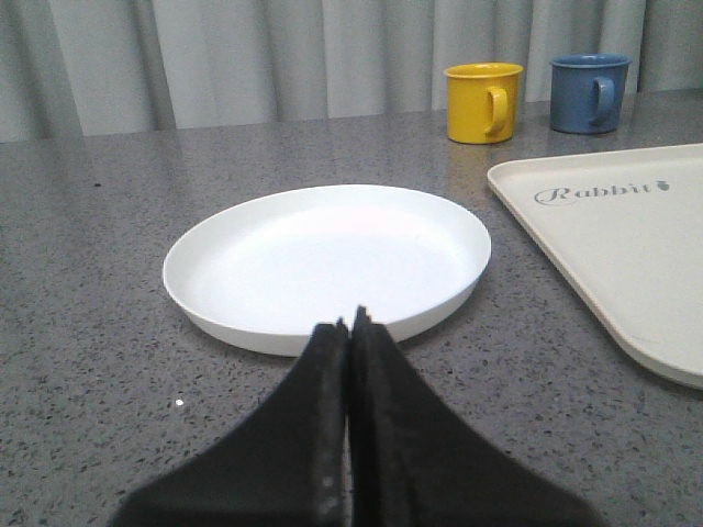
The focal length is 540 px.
For pixel 112,125 versus the round white plate at pixel 326,260, closer to the camera is the round white plate at pixel 326,260.
Of pixel 645,225 and pixel 319,403, the one nearer the lens is pixel 319,403.
The camera sees pixel 56,17 at a depth of 24.7 in.
Between pixel 352,256 and pixel 376,65, the object deeper in the scene is pixel 376,65.
The camera is separated from pixel 224,45 by 25.8 in.
A string stretched from the round white plate at pixel 326,260 to pixel 224,45 would measure 16.9 in.
